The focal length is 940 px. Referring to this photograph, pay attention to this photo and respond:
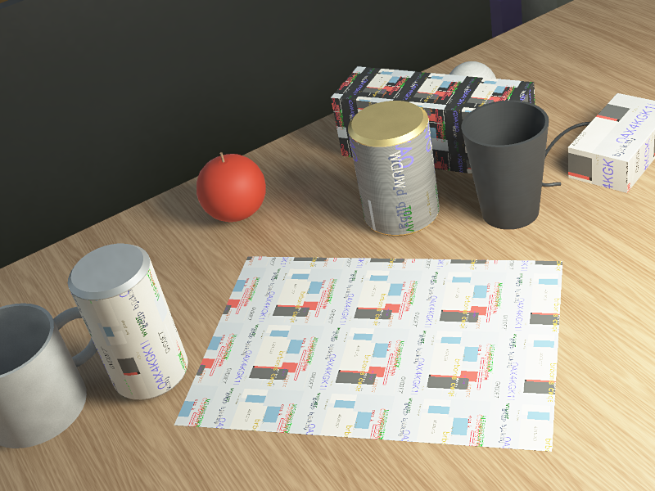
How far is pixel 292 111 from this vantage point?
4.922 ft

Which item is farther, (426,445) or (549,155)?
(549,155)

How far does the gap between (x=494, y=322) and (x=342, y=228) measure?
0.662 ft

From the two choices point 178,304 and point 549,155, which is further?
point 549,155

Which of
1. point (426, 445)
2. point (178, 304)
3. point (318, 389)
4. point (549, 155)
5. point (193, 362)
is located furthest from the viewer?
point (549, 155)

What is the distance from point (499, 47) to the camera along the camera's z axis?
115.1 cm

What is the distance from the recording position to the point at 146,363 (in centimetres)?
75.9

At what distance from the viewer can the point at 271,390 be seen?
30.35 inches

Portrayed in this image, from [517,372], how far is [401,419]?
0.328 feet

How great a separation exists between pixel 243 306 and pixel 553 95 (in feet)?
1.435

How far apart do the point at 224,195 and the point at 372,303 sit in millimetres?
193

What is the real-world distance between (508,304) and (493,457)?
0.162m

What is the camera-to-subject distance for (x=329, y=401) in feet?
2.464

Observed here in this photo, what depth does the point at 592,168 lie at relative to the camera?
89.8cm

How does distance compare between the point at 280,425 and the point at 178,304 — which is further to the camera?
the point at 178,304

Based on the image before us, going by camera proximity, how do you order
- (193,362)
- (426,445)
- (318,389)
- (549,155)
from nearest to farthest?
(426,445) → (318,389) → (193,362) → (549,155)

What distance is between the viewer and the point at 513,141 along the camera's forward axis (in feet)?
2.896

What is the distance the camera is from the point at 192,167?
4.765 feet

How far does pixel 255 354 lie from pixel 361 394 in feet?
0.352

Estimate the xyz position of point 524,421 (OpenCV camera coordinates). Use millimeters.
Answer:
(147, 132, 702)

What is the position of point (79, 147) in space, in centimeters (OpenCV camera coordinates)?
(-35.2, -13.9, 133.9)

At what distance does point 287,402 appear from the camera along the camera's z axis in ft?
2.487

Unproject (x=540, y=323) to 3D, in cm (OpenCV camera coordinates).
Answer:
(17.6, 6.5, 77.7)
